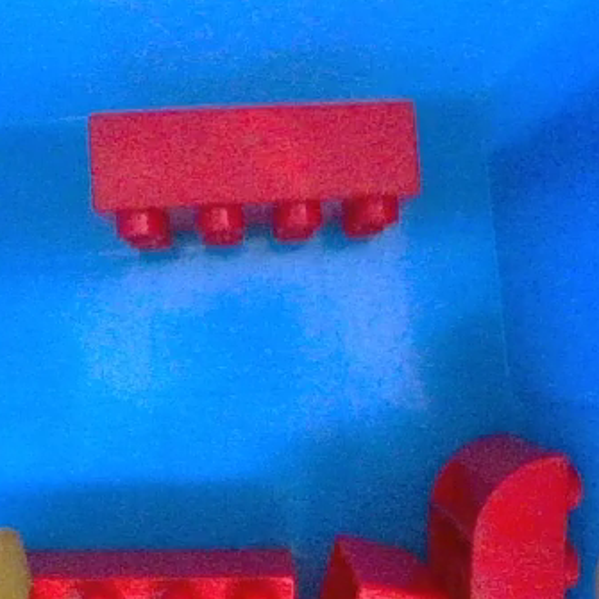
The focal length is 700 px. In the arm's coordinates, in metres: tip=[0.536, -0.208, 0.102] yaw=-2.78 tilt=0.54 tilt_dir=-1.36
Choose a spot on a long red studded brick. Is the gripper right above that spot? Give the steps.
Long red studded brick: pixel (253, 156)
Going straight down, the gripper lands at: (281, 479)
Gap right in the picture ≈ -0.008 m
Gap up in the picture ≈ 0.067 m
Picture right, in the arm's axes = (cos(yaw), sin(yaw)) = (cos(-2.78), sin(-2.78)) = (-0.935, -0.354)
Picture up, in the arm's axes = (-sin(yaw), cos(yaw)) = (0.354, -0.935)
Move = gap right × picture right + gap up × picture up = -0.008 × (-0.935, -0.354) + 0.067 × (0.354, -0.935) = (0.031, -0.060) m
Goal = tip + move = (0.536, -0.208) + (0.031, -0.060) = (0.567, -0.268) m
Length of the move = √(0.031² + (-0.060)²) = 0.068 m
Lined up (within 0.02 m)? 0.068 ≥ 0.02, so no
